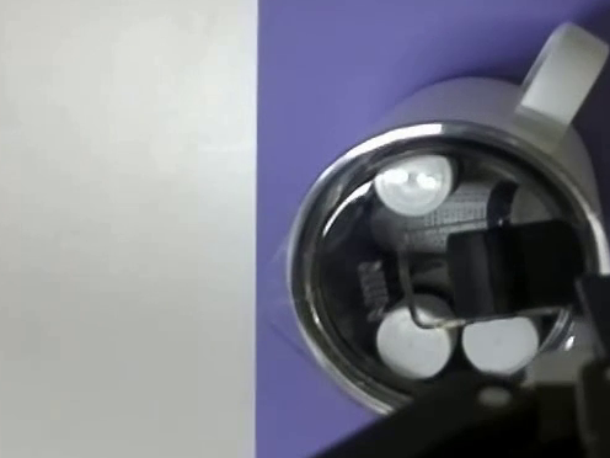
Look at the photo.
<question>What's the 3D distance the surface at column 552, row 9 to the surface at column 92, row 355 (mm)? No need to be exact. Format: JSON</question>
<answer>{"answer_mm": 228}</answer>
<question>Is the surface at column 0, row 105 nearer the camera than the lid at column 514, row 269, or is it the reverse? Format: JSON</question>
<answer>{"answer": "lid at column 514, row 269"}</answer>
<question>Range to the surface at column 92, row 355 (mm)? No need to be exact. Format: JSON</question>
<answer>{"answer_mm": 387}</answer>
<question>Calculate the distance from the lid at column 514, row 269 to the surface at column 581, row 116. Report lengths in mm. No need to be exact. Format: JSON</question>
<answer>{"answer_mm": 100}</answer>
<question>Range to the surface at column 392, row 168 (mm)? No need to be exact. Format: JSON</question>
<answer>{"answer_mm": 238}</answer>
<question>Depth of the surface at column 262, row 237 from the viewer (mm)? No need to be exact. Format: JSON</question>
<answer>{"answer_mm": 350}</answer>
